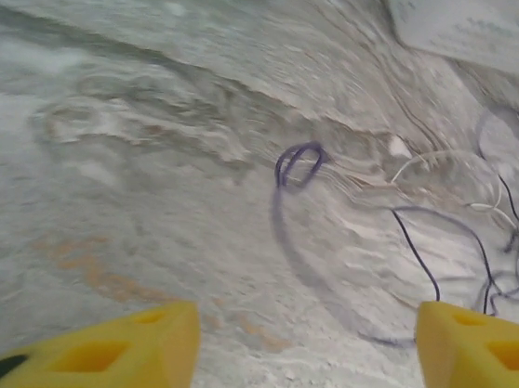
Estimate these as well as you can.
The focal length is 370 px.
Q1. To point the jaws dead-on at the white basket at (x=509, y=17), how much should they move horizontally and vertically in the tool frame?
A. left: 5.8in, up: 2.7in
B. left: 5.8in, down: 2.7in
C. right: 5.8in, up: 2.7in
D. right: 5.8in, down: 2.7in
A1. C

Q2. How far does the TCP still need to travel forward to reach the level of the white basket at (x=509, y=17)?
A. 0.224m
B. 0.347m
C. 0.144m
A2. A

